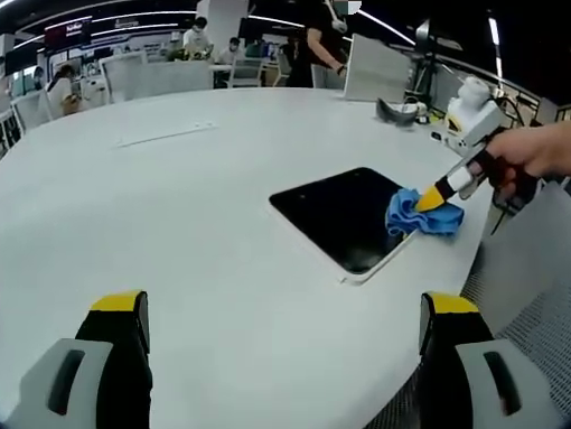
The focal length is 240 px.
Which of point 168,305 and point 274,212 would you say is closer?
point 168,305

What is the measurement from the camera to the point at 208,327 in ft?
0.575

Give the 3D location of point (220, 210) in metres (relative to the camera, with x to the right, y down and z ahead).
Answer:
(-0.086, -0.005, 0.303)

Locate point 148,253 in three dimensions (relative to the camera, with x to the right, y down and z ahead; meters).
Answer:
(-0.150, 0.045, 0.227)

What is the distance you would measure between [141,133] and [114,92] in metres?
1.105

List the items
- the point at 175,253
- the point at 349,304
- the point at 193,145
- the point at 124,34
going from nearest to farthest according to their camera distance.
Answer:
the point at 349,304 → the point at 175,253 → the point at 193,145 → the point at 124,34

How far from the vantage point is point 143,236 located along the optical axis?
245 mm

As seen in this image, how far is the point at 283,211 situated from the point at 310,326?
0.157 metres

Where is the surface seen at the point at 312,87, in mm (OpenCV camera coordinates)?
(202, -911, 1538)

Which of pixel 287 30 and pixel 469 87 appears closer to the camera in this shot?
pixel 469 87

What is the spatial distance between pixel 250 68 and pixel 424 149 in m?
3.200

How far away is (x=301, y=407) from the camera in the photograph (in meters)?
0.129

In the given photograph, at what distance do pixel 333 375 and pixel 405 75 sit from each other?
176.5 cm

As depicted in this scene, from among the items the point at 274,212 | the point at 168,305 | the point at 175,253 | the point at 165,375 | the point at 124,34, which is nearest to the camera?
the point at 165,375

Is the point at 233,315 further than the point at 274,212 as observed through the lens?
No

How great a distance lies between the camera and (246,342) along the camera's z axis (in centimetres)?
17.0

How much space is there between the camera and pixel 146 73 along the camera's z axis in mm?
1075

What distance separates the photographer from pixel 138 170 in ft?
1.204

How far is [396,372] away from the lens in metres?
0.151

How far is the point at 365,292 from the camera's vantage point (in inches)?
8.65

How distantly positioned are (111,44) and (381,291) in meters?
5.617

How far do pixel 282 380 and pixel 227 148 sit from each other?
43.0 cm

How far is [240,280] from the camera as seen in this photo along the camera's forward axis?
21.9cm
